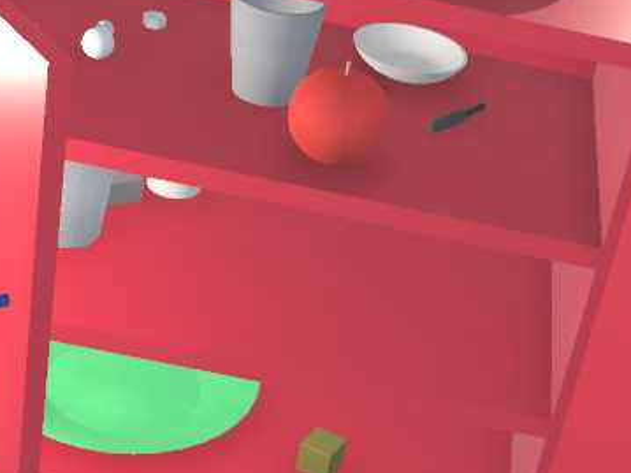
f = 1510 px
Along the viewing direction, how far away is point 273,289?
Answer:
1.22 meters
Kindly provide the distance between the cube at 320,454 and the bowl at 410,51.
Answer:
0.34 meters
Work out how far point 157,415 is from the camera's viewpoint.
Answer:
1.30 meters
What is the direct line distance between point 157,415 and the cup at 271,43?
Answer:
0.36 meters
please estimate depth for point 398,463
Answer:
1.30 meters
Where along the depth axis is the cup at 271,43, counting from the camera?
Answer:
1.11 meters
Give the depth of the bowl at 410,51 relative to the camera.
Answer:
1.27 meters
